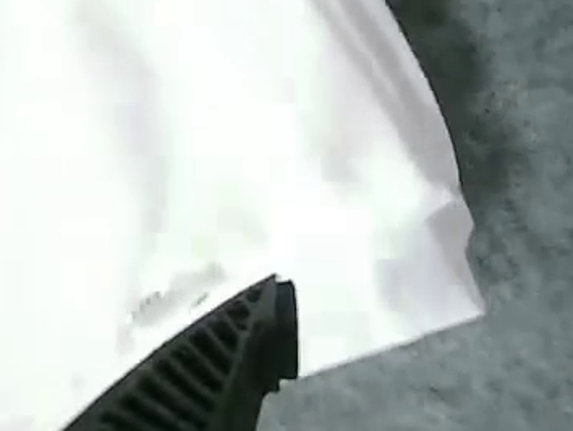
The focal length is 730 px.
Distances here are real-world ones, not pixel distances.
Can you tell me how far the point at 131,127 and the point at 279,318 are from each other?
0.188 ft

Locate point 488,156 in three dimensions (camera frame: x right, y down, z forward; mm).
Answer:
(42, -12, 154)

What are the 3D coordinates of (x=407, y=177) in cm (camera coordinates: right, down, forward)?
(2.5, -0.8, 15.2)

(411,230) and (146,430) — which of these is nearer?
(146,430)

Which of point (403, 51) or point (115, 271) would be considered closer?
point (403, 51)

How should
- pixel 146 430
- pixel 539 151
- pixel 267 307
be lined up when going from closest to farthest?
pixel 146 430 < pixel 267 307 < pixel 539 151

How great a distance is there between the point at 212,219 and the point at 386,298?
1.71 inches

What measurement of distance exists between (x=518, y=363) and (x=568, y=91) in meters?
0.067

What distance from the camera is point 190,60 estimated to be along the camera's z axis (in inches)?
5.94

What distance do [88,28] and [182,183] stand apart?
0.122 feet

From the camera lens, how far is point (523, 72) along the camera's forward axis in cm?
14.5

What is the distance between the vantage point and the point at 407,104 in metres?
0.145

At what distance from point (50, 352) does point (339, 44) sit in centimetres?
10.9

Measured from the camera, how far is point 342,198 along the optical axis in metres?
0.157

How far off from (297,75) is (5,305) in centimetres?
9.6

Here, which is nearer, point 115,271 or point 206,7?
point 206,7

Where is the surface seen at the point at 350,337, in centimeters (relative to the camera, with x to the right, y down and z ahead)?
(1.5, 2.9, 17.6)

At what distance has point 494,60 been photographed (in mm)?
145

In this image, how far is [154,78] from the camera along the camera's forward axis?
15.4cm

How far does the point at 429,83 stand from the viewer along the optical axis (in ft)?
0.489

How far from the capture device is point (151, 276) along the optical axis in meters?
0.174

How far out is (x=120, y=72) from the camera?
154 millimetres

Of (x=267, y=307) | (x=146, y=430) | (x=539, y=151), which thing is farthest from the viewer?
(x=539, y=151)
